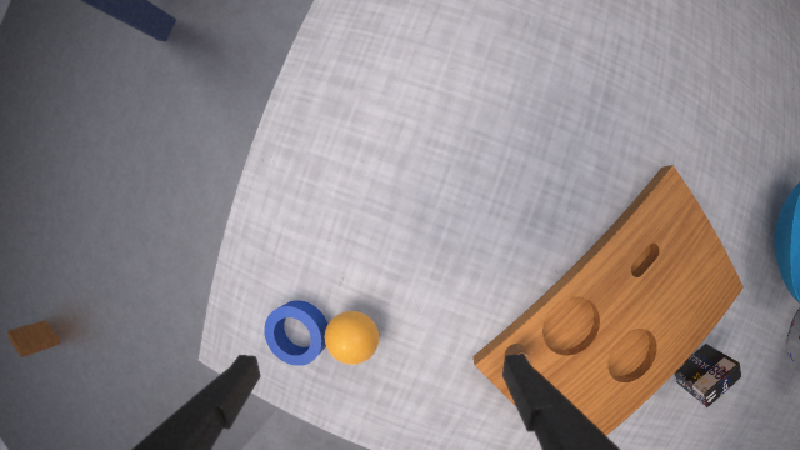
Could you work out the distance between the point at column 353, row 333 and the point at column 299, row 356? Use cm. 6.1 cm
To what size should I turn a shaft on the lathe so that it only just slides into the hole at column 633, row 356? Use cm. 4.7 cm
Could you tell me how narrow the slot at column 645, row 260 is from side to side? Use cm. 1.3 cm
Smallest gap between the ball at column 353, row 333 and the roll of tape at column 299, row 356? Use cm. 0.5 cm
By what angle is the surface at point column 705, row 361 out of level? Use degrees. 90 deg
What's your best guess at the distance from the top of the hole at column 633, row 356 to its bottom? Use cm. 1.3 cm
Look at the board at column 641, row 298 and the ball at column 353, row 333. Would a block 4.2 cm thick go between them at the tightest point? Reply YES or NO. YES
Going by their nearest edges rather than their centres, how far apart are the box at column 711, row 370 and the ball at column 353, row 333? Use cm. 26.4 cm
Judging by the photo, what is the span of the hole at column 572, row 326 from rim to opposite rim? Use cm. 4.6 cm
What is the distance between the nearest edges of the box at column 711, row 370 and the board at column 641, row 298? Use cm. 1.2 cm
